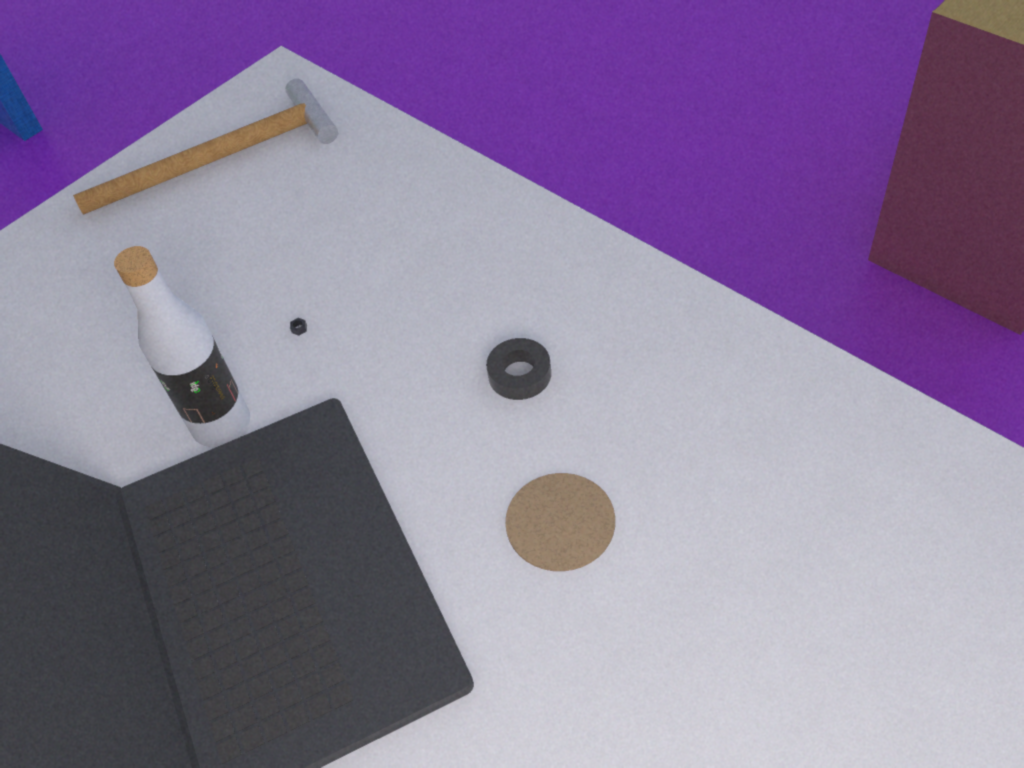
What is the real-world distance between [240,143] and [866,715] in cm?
93.7

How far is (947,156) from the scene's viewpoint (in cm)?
189.1

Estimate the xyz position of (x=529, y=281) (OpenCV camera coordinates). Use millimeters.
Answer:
(19, -109, 1111)

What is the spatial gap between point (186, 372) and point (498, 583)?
33.2 cm

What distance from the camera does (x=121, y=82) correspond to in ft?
9.274

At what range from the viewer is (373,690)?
841mm

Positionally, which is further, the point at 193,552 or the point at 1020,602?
the point at 193,552

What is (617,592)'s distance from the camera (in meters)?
0.886

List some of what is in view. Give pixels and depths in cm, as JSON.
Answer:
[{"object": "hammer", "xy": [216, 149], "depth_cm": 126.0}, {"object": "coaster", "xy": [560, 522], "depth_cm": 92.7}]

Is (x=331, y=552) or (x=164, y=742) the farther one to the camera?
(x=331, y=552)

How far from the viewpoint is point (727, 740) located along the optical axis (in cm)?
80.4

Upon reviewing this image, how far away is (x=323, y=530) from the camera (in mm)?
935

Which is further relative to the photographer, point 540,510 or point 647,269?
point 647,269

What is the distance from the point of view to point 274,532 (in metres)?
0.937

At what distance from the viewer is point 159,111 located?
273.4 centimetres

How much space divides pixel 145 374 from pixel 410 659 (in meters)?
0.441

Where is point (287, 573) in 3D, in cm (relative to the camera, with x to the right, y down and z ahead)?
(-19.6, 16.5, 91.1)

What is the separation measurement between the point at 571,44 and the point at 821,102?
0.668 metres
